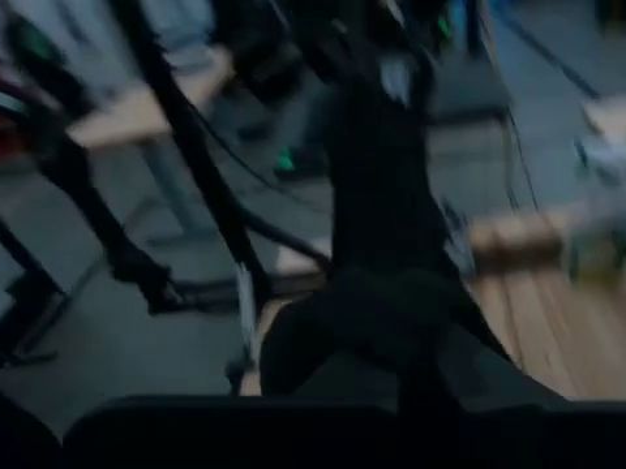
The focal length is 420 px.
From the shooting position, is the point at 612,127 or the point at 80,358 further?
the point at 80,358

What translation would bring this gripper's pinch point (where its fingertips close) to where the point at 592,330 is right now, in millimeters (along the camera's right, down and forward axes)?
(437, 139, 537)

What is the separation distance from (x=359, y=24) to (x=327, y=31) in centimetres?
2.6

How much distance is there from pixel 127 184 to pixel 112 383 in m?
2.096

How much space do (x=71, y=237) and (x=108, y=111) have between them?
1.100 metres

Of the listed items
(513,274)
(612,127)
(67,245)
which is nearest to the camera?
(513,274)

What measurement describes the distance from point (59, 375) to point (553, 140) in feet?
10.223

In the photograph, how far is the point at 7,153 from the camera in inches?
83.26

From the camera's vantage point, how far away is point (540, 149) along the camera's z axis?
2567mm

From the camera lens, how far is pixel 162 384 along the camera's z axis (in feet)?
6.332

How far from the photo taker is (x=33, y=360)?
7.570 feet

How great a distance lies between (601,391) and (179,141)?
745 millimetres

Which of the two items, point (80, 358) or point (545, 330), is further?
point (80, 358)

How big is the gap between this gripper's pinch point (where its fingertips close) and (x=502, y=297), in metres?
0.731

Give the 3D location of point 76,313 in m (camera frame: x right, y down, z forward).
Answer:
(-1.344, 0.452, 2.553)

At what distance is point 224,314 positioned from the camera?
37.00 inches

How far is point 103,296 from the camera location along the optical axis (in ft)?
8.622

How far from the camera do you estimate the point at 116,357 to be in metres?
2.152

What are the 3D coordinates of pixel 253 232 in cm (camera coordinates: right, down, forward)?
(-12.0, -0.4, 89.3)

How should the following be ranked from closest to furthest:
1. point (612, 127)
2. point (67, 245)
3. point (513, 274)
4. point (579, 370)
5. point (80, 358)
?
point (579, 370) < point (513, 274) < point (612, 127) < point (80, 358) < point (67, 245)

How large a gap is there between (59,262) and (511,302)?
9.996 ft

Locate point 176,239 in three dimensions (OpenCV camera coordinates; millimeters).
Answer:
(-858, 30, 2797)

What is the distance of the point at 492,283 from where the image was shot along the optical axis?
78.4 cm

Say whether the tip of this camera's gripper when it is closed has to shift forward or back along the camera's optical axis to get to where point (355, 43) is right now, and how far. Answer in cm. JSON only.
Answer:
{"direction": "forward", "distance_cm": 20.1}

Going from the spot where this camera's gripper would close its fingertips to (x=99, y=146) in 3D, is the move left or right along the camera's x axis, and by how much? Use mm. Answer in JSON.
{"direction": "left", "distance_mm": 1086}

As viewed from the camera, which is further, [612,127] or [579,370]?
[612,127]

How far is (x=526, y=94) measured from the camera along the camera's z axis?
3.256 m
